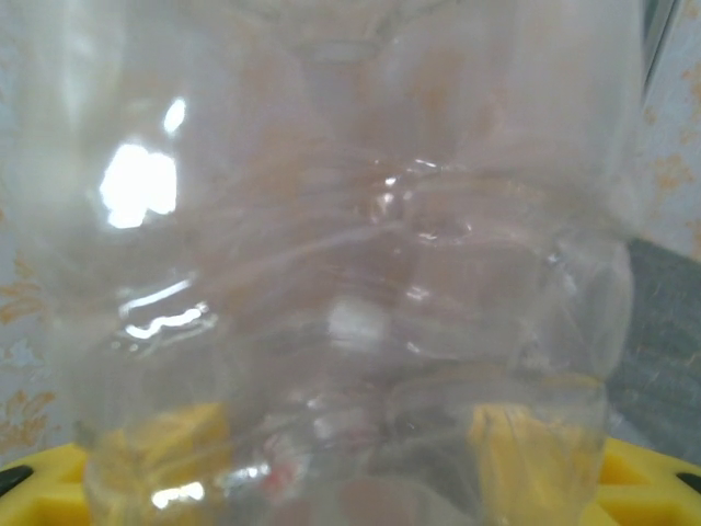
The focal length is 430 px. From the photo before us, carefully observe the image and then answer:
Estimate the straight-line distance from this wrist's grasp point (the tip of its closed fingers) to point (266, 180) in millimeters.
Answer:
183

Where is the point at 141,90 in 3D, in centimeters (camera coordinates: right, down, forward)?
(-11.0, -9.4, 23.2)

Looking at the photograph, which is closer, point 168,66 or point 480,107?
point 168,66

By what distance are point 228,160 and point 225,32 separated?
3.03 inches

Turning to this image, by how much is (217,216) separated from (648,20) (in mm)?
515

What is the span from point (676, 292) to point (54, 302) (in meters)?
0.666

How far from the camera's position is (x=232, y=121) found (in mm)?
247

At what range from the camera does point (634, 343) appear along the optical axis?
0.512m

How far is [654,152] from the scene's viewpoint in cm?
56.2

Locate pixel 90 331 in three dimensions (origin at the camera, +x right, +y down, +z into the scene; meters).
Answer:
(-0.130, 0.034, 0.218)

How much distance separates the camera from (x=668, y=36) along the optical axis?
1.586 feet

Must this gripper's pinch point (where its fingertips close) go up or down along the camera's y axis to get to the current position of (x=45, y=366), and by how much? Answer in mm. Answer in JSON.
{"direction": "down", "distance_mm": 22}

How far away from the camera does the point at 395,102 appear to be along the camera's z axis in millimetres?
282

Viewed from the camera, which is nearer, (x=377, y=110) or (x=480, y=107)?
(x=377, y=110)

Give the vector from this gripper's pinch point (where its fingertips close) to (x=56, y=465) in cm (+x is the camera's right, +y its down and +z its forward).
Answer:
(-4.5, -0.4, -2.9)

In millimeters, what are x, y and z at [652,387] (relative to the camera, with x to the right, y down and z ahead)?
(341, 137, 473)

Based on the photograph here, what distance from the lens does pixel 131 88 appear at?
23.1 centimetres

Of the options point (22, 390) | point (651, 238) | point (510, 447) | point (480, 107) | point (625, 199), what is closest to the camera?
point (510, 447)

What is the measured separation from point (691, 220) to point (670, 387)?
0.243 meters

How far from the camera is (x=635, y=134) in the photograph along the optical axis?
1.830 ft

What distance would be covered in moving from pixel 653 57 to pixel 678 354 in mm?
346

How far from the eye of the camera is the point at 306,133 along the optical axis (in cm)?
26.0

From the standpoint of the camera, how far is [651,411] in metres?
0.456

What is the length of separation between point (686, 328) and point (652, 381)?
9.4 centimetres

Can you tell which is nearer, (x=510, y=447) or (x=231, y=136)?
(x=510, y=447)

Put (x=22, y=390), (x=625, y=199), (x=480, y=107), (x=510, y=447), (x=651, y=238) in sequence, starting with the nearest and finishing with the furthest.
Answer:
(x=510, y=447) → (x=22, y=390) → (x=480, y=107) → (x=625, y=199) → (x=651, y=238)

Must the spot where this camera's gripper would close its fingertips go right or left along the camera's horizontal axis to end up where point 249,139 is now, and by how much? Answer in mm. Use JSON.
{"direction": "left", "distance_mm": 57}
